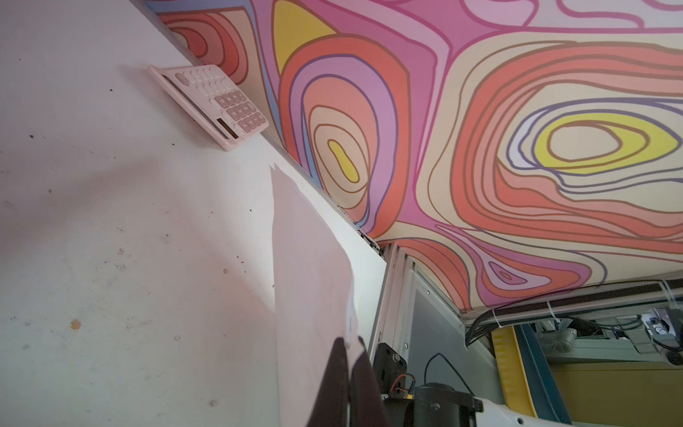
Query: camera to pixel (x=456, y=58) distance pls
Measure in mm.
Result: Close to 324mm.
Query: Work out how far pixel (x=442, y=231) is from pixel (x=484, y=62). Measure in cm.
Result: Roughly 29cm in a straight line.
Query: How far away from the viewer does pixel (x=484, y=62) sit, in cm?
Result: Close to 32cm.
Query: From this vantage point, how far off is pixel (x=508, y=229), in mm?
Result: Looks like 455mm.
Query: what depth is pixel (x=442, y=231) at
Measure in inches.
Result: Its depth is about 20in.
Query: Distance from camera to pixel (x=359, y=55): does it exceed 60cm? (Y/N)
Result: N
